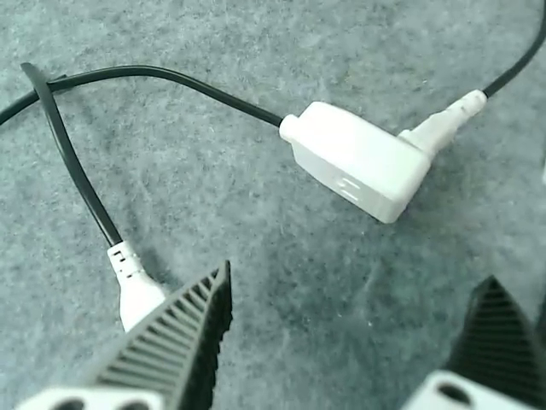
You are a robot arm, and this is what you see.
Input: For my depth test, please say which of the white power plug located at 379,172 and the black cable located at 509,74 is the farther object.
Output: The black cable.
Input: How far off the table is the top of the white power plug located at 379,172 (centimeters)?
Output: 2.8 cm.
